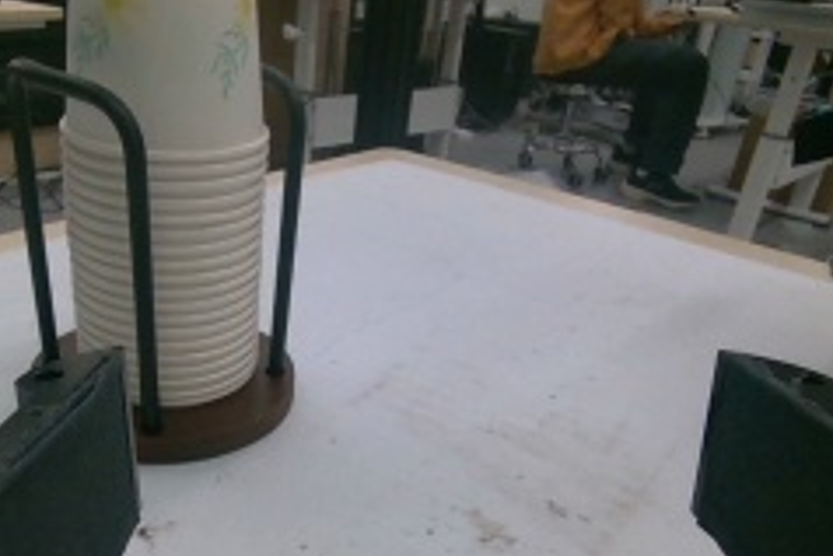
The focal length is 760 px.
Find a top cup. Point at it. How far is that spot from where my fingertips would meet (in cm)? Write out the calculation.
Where the fingertips would meet: at (415, 434), depth ~ 11.4 cm
Top cup: at (162, 19), depth ~ 22.4 cm
Forward = object depth - fingertip depth = 22.4 - 11.4 = 11.0 cm
Right of the fingertips ~ -6.5 cm
Down from the fingertips ~ -11.6 cm
Straight-line distance = sqrt(forward**2 + right**2 + down**2) = sqrt(11.0**2 + (-6.5)**2 + (-11.6)**2) = 17.3 cm
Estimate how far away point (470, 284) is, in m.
0.459
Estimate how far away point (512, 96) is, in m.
3.724
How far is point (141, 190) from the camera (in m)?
0.228
